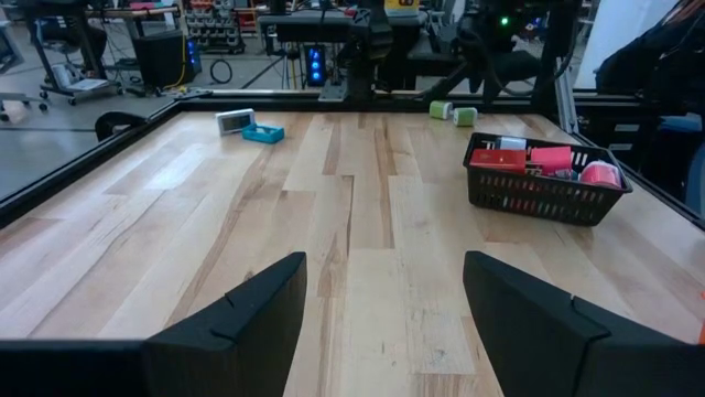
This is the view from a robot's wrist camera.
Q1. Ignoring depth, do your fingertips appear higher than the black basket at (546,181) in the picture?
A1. no

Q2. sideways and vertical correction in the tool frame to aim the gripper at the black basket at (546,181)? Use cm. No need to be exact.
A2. right by 17 cm; down by 4 cm

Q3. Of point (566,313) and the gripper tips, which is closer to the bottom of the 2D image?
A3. point (566,313)

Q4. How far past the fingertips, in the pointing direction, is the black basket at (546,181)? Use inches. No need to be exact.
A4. 9 in

